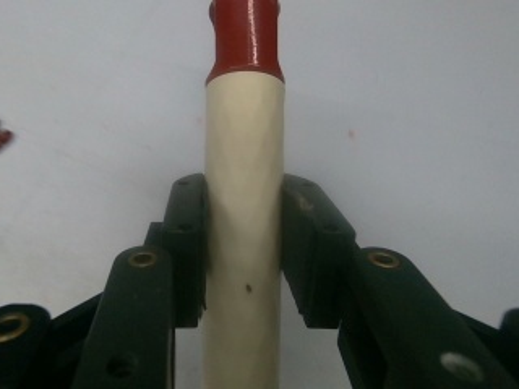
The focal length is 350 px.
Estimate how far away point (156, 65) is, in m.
0.202
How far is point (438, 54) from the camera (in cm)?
19.6
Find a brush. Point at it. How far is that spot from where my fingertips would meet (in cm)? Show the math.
Where the fingertips would meet: at (241, 221), depth ≈ 11.2 cm
Brush: at (244, 213), depth ≈ 9.6 cm
Forward = object depth - fingertip depth = 9.6 - 11.2 = -1.6 cm
Right of the fingertips ≈ -0.1 cm
Down from the fingertips ≈ -0.3 cm
Straight-line distance = √(forward² + right² + down²) = √((-1.6)² + (-0.1)² + (-0.3)²) = 1.6 cm
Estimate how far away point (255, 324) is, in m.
0.093
